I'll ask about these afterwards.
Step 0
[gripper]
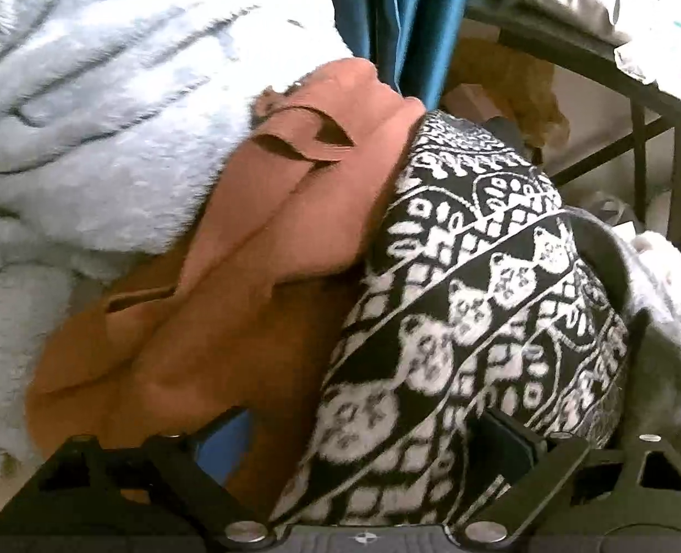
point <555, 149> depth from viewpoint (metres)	0.819
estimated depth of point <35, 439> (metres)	0.131
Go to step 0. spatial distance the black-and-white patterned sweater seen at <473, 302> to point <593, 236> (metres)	0.242
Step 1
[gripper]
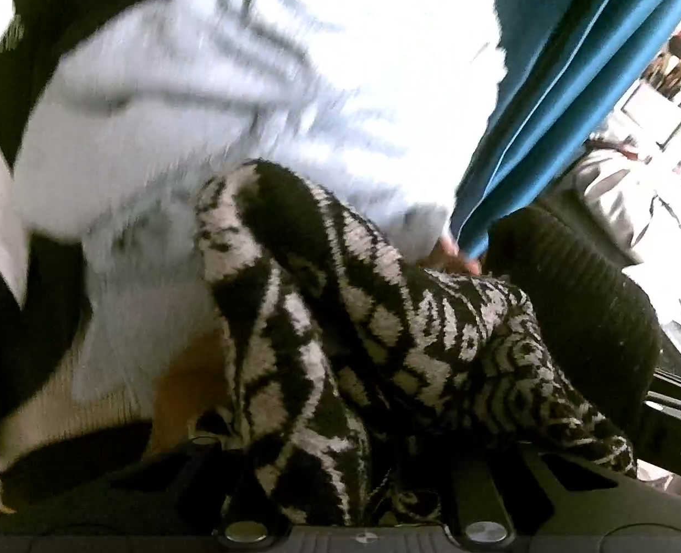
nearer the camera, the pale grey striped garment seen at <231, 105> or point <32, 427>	pale grey striped garment seen at <231, 105>
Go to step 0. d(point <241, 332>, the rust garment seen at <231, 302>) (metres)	0.012
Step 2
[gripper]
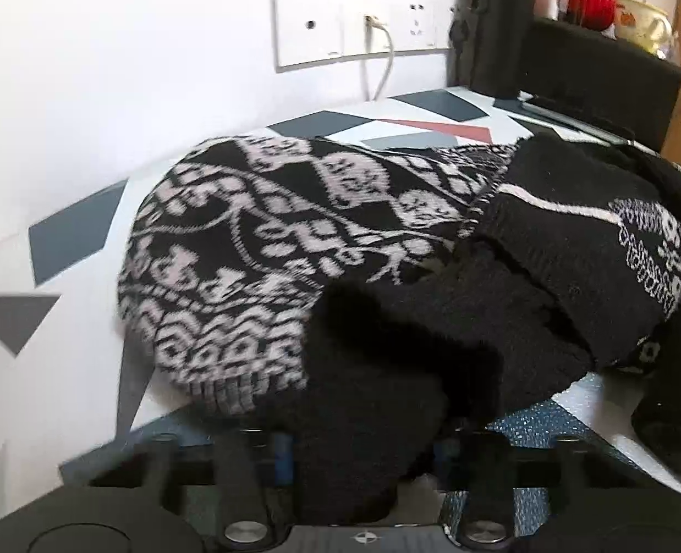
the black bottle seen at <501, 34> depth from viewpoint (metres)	0.478
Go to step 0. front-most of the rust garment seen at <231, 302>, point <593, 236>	rust garment seen at <231, 302>
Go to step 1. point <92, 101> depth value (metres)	0.165
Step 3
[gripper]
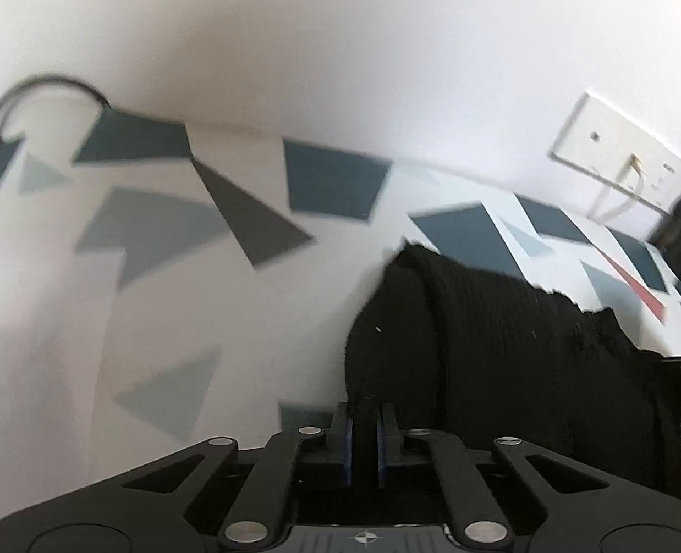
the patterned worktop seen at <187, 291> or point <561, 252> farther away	point <561, 252>
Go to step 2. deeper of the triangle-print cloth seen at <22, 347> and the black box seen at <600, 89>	black box
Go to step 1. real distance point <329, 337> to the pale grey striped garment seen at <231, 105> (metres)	0.152
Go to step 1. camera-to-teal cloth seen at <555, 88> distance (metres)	0.374
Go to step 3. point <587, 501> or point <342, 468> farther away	point <342, 468>
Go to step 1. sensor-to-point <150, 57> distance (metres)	0.163
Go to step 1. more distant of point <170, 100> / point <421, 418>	point <170, 100>
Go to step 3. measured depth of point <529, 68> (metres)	0.348
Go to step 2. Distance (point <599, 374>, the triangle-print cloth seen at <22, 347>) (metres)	0.336
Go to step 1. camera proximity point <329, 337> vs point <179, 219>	point <329, 337>
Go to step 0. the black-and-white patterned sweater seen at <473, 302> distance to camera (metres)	0.163
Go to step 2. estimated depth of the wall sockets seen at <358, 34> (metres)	0.432
